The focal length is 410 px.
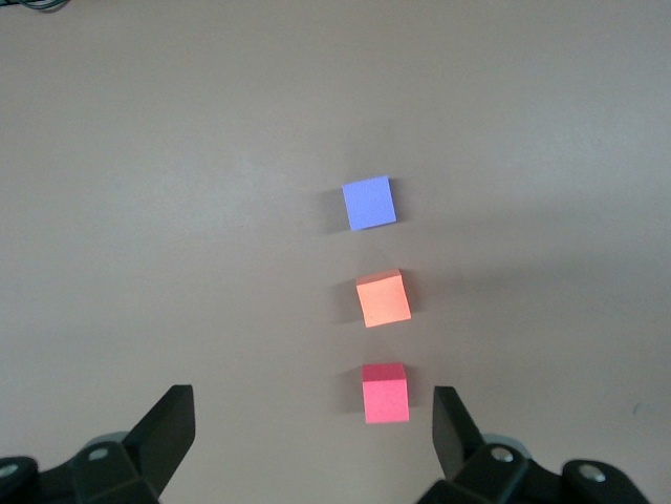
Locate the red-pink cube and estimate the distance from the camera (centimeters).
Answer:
(385, 393), 56.7 centimeters

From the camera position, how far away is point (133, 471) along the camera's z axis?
0.343 ft

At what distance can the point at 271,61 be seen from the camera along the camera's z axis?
1.860 feet

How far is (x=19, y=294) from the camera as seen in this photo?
62.8cm

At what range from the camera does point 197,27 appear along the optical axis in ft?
1.853

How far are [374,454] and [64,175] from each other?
0.638 meters

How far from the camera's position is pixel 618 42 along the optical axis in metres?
0.545

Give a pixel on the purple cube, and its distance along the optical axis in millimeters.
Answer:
(370,203), 530 millimeters

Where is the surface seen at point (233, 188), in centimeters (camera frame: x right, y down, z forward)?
(-15.4, -9.9, 59.3)

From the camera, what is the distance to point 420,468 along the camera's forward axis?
2.108ft

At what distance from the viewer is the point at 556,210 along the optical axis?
57.8 cm

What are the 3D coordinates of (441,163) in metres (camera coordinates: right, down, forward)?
(0.146, -0.132, 0.576)

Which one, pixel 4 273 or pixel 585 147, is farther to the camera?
pixel 4 273

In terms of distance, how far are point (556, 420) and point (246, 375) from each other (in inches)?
19.01

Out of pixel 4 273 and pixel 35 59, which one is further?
pixel 4 273

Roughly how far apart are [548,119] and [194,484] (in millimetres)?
782

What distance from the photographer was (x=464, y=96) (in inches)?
22.14

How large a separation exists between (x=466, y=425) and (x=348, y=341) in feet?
1.657

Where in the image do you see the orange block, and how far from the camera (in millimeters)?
(383, 298), 544 millimeters
